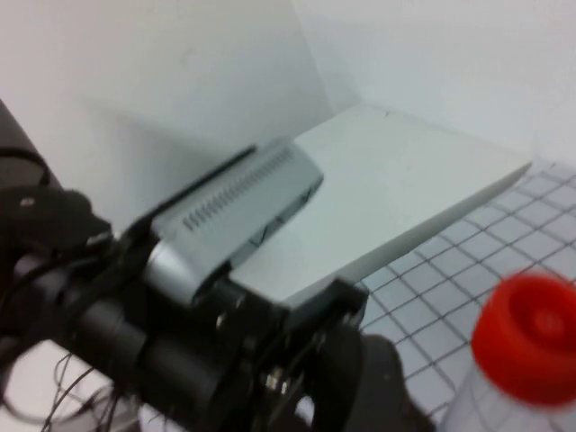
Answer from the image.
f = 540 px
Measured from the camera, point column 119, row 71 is 43.0 inches away.
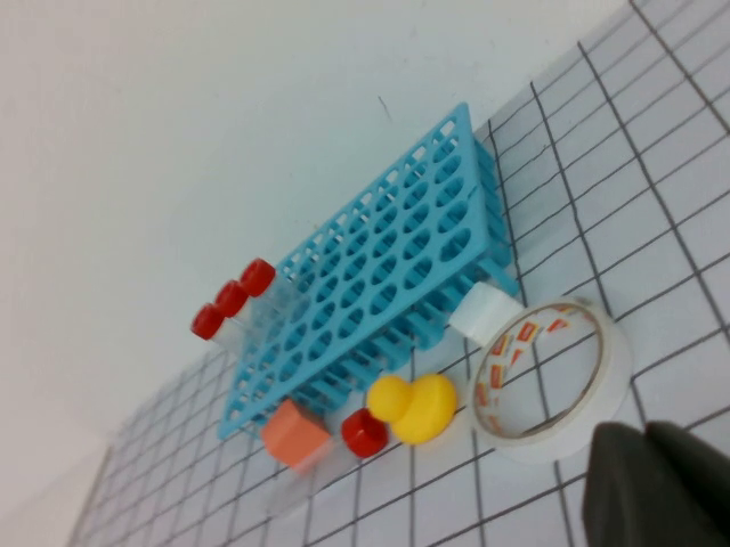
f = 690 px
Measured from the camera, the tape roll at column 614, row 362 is 12.9 inches away.
